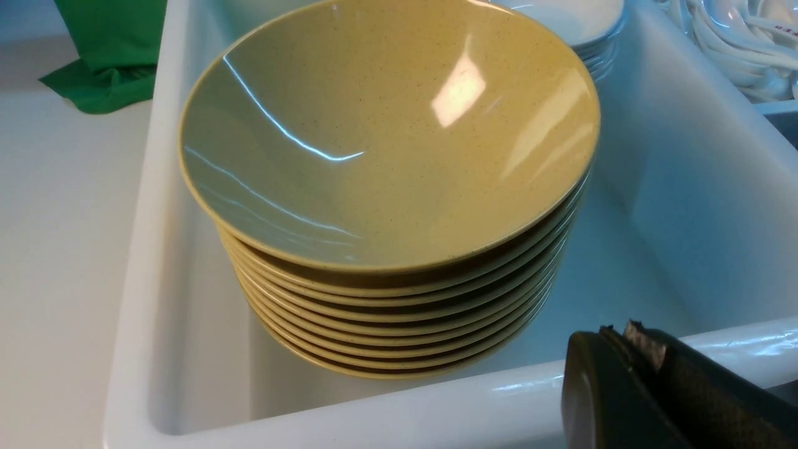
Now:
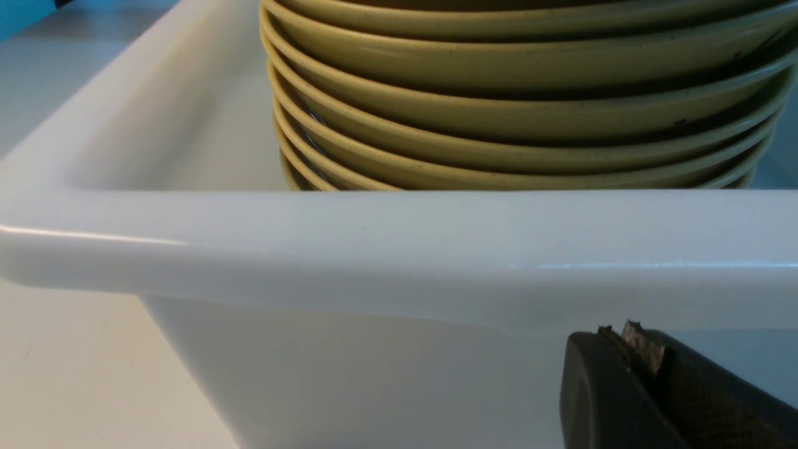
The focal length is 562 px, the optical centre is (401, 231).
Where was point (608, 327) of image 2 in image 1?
on the gripper
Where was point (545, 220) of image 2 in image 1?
[426, 407]
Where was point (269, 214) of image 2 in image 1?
[292, 429]
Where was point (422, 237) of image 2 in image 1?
[370, 430]
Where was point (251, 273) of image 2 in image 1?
out of view
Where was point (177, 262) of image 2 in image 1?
out of view
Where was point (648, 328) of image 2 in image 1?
on the gripper
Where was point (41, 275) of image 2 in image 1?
out of view
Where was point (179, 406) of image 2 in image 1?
out of view
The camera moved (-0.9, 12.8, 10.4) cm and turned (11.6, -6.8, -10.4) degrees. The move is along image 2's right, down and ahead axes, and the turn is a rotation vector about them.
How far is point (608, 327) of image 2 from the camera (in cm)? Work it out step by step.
Match in image 1: it moves with the camera, so can't triangulate
Depth by eye: about 11.4 cm
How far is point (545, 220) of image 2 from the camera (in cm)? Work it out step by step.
Match in image 1: (426, 407)
Lens distortion: small
Without the rotation = (426, 407) rotated by (-11.6, 6.8, 10.4) degrees = (452, 553)
Parallax in y = 553 - 220 = 333 px
Pixels from centre = 553 - 231 = 322 px
Depth = (focal length * move down - pixels from centre * move ahead) / parallax = (562 * 12.8 - 322 * 10.4) / 333 = (7193.6 - 3348.8) / 333 = 3844.8 / 333 = 11.5 cm
